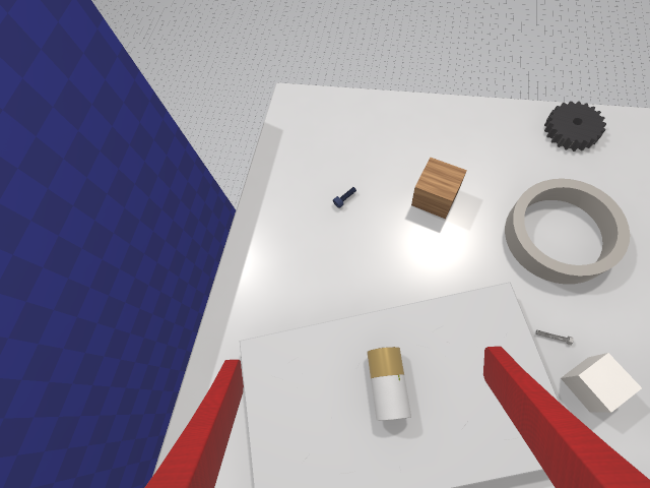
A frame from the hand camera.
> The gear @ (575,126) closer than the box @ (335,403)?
No.
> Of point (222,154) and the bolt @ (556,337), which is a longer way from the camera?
Point (222,154).
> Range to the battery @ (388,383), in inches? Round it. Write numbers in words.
Eleven inches.
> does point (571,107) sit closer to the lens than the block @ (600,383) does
No.
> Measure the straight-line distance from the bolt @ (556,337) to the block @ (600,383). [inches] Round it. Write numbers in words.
Two inches.
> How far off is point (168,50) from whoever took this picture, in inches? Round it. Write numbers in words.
Seventy-three inches.
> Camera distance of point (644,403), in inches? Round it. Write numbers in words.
Twelve inches.
